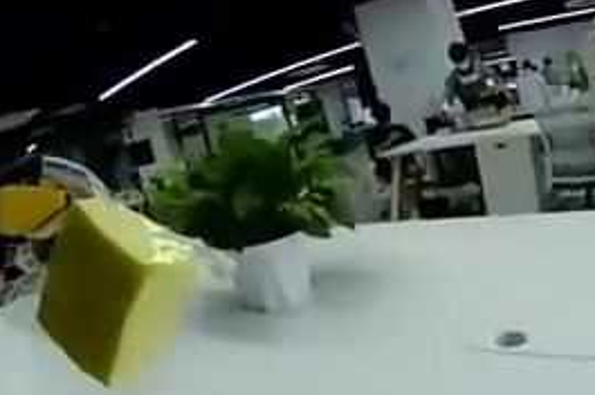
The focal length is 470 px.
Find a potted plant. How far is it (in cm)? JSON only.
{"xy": [259, 196], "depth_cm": 77.2}
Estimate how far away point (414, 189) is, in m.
3.873
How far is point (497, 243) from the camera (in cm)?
84.4
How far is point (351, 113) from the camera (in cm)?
547.7
